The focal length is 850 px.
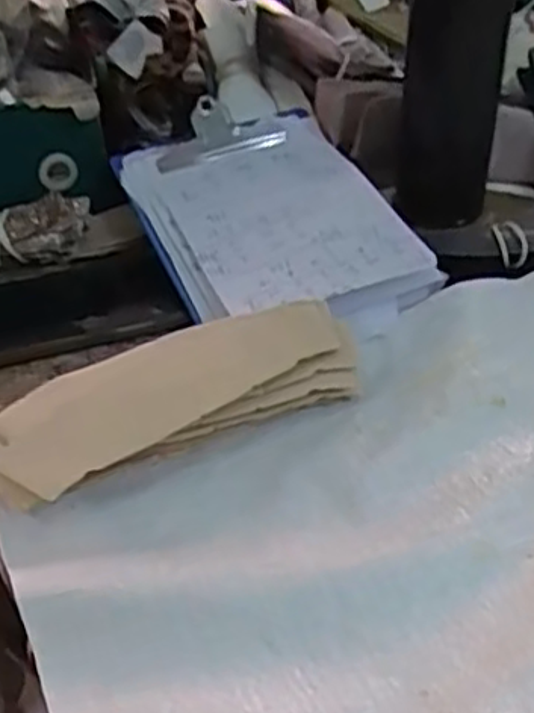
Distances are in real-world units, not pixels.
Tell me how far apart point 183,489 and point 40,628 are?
0.105 meters

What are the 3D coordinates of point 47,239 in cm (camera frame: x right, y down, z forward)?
(-14.3, -7.4, 57.4)

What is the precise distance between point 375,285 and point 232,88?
0.741 feet

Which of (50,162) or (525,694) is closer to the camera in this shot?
(525,694)

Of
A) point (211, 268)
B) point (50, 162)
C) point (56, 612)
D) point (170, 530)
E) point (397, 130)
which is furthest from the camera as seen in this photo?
point (397, 130)

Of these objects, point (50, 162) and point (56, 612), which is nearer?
point (56, 612)

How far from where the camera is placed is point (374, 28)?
2.377 ft

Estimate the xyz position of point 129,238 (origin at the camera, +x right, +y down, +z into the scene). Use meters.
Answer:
(-0.094, -0.079, 0.599)

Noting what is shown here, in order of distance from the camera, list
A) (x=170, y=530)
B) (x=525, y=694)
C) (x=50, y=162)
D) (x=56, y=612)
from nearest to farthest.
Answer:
(x=525, y=694)
(x=56, y=612)
(x=170, y=530)
(x=50, y=162)

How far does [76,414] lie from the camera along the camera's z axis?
0.410 metres

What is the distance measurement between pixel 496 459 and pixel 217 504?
0.143 meters

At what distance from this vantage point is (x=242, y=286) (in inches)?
20.45

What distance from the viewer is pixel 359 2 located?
750 millimetres

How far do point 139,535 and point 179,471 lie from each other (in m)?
0.048

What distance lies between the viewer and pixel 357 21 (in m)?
0.741

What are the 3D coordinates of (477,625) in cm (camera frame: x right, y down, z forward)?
(8.8, 11.2, 34.2)

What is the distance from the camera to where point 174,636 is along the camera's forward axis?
337 mm

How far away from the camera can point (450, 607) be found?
35.1 cm

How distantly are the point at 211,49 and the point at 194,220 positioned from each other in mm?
183

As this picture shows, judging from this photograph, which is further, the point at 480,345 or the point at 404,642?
the point at 480,345

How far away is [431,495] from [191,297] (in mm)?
213

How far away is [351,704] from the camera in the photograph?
0.316 meters

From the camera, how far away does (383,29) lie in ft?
2.410
